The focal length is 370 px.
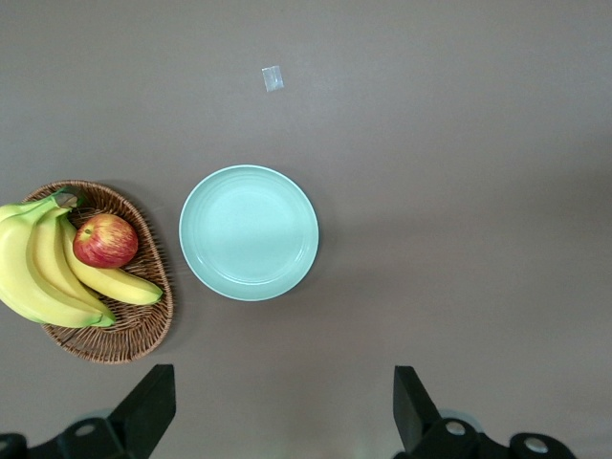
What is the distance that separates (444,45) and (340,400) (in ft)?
1.828

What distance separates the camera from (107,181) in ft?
1.754

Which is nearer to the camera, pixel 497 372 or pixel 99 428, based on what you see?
pixel 99 428

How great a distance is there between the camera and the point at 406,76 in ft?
1.653

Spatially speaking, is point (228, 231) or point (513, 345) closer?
point (228, 231)

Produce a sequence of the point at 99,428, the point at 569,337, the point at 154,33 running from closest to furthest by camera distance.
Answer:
the point at 99,428 → the point at 154,33 → the point at 569,337

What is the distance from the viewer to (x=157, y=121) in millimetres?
517

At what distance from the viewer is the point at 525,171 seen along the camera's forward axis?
0.531 m

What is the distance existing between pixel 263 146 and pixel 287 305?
242mm

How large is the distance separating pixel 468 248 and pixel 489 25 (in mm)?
307

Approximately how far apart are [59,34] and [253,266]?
16.09 inches

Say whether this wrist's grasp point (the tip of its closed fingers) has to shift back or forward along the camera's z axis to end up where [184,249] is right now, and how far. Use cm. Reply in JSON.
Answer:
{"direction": "forward", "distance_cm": 36.7}

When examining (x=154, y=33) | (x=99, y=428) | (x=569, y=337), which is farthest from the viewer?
(x=569, y=337)

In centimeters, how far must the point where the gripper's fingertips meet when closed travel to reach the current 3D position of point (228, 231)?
40.3

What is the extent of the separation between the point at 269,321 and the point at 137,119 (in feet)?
1.162

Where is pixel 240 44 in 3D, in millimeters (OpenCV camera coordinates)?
(-92, -255, 496)

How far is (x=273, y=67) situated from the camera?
0.502 meters

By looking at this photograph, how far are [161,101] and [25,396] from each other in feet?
1.752

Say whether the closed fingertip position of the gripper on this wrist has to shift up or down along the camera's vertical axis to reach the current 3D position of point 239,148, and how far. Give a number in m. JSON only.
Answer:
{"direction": "up", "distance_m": 0.183}

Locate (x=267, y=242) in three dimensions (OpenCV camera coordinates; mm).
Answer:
(-62, 13, 550)

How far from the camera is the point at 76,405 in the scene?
2.017 feet

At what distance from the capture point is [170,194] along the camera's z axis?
1.769 ft

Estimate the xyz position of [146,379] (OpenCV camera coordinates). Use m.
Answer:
(-0.060, 0.054, 0.135)

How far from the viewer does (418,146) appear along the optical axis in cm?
52.4

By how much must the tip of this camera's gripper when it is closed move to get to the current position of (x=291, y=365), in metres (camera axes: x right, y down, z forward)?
(-0.019, 0.151, 0.434)

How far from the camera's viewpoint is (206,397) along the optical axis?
611 millimetres
